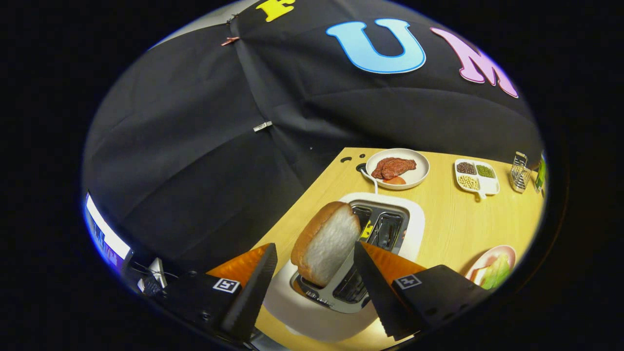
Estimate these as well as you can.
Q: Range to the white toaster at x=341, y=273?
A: Roughly 127 mm from the viewpoint.
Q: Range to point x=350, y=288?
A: Roughly 112 mm from the viewpoint.
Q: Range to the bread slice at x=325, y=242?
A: Roughly 115 mm from the viewpoint.
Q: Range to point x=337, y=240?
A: Roughly 125 mm from the viewpoint.
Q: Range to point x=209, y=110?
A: Roughly 530 mm from the viewpoint.
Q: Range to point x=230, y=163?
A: Roughly 663 mm from the viewpoint.
